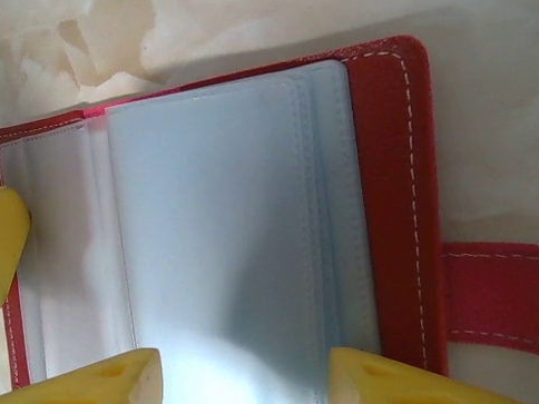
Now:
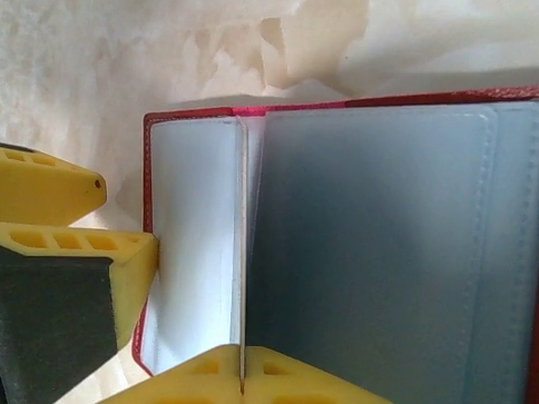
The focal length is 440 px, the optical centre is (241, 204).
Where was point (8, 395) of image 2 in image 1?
moved
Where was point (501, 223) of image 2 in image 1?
[291, 161]
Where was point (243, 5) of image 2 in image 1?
[36, 10]
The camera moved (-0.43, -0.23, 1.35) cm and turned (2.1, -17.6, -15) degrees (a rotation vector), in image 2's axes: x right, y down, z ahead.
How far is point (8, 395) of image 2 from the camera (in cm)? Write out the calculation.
Match in image 1: it moved, so can't triangulate
Depth ≈ 12.8 cm
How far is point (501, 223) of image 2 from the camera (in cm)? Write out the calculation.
Match in image 1: (291, 161)
Lens distortion: small
Without the rotation = (291, 161) rotated by (-2.1, 17.6, 15) degrees = (444, 208)
Parallax in x = 444 - 501 = -57 px
Pixels from centre = 444 - 241 = 203 px
Depth = (focal length * move right - pixels from centre * move ahead) / parallax = (440 * (-0.43) - 203 * 1.35) / (-57) = (-189.2 - 274.05) / (-57) = -463.25 / (-57) = 8.1 cm
